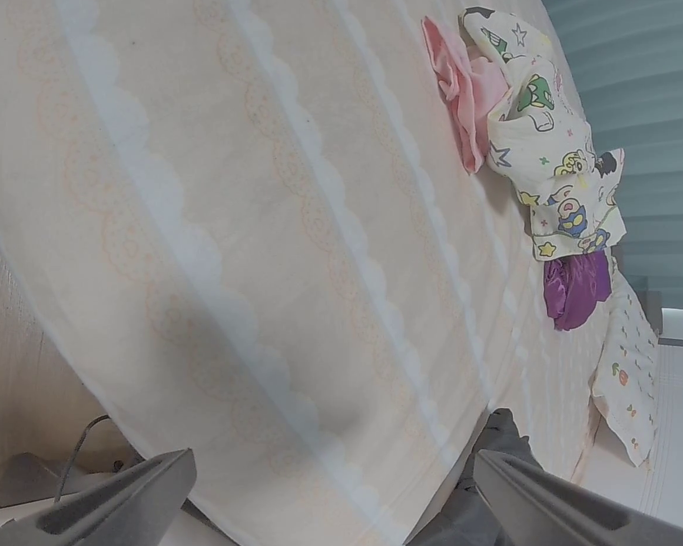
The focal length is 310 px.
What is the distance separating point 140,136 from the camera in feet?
0.32

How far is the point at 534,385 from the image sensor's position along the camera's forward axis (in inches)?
13.76

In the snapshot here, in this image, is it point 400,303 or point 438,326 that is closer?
point 400,303

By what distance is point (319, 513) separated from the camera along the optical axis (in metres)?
0.14

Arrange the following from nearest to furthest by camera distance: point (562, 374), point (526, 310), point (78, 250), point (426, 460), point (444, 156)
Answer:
point (78, 250), point (426, 460), point (444, 156), point (526, 310), point (562, 374)

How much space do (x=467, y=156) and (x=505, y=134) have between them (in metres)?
0.04

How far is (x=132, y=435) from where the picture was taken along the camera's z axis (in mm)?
102

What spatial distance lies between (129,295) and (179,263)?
0.02m

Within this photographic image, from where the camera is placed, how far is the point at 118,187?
0.305ft

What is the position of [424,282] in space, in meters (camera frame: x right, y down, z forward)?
(0.055, 0.006, 0.200)

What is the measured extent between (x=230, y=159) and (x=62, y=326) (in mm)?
93

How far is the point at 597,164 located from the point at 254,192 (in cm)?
36.3

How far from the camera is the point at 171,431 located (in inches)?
4.13

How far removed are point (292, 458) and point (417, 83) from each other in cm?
25.9

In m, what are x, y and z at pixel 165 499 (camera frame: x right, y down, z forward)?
(-0.050, 0.063, 0.064)

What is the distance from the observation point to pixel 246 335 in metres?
0.12

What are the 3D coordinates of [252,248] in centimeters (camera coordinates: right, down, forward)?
(-3.7, -1.1, 12.5)

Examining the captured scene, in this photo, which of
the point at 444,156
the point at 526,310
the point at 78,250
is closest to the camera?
the point at 78,250

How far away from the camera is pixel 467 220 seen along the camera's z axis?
0.24 m

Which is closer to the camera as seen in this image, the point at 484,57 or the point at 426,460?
the point at 426,460

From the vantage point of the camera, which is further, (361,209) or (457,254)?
(457,254)

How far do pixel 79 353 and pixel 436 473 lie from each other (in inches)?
9.88

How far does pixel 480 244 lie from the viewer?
0.821ft
